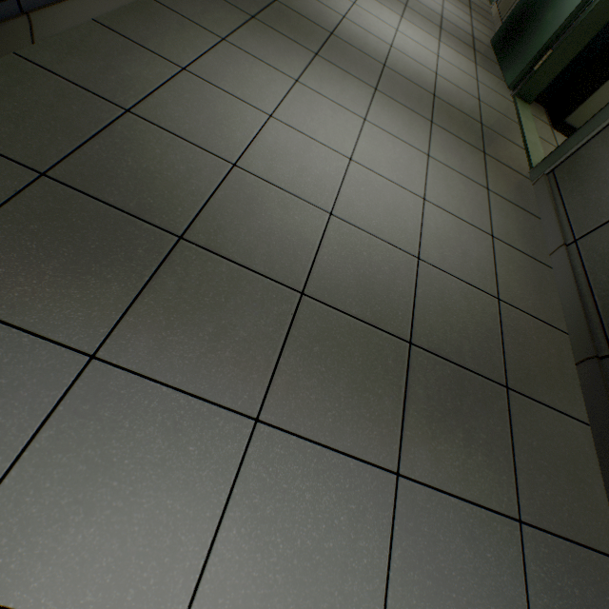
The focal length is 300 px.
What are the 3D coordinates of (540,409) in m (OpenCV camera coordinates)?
(1.05, 0.47, 1.35)

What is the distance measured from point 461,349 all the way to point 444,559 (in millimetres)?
768

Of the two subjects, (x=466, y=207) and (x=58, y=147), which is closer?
(x=58, y=147)

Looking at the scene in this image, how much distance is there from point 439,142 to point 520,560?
2413mm

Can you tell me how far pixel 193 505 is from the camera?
781 mm

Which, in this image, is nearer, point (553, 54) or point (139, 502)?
point (139, 502)

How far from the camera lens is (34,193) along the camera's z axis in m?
1.02

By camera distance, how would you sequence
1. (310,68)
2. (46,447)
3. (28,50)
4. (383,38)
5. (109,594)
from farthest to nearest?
(383,38), (310,68), (28,50), (46,447), (109,594)

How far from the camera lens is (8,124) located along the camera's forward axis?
111 cm

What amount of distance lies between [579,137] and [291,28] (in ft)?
7.43

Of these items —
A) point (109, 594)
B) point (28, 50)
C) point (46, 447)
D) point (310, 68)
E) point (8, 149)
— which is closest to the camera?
point (109, 594)

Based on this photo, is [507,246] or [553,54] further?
[553,54]

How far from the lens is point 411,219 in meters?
1.68

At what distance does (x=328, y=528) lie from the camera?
86 cm

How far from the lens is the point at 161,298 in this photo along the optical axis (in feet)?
3.29

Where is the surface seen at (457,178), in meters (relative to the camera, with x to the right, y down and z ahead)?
(1.05, -0.86, 2.09)

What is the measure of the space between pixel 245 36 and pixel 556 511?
9.79 ft

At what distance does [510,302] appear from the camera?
1.64 metres

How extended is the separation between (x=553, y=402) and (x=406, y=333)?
79cm

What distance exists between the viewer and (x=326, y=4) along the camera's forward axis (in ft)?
9.12

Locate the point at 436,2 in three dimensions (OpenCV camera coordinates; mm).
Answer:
(1860, -4263, 4297)

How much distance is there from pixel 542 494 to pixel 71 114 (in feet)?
7.75

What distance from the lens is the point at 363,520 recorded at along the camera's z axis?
0.90 metres
